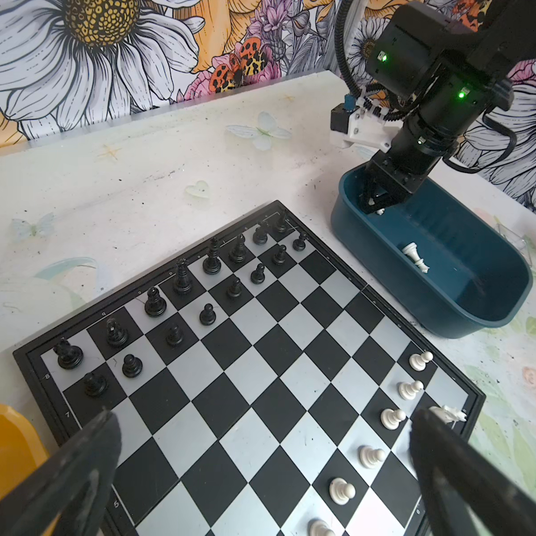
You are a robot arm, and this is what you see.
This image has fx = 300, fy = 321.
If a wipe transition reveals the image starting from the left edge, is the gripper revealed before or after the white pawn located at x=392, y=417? Before.
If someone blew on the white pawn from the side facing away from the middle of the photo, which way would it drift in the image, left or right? Left.
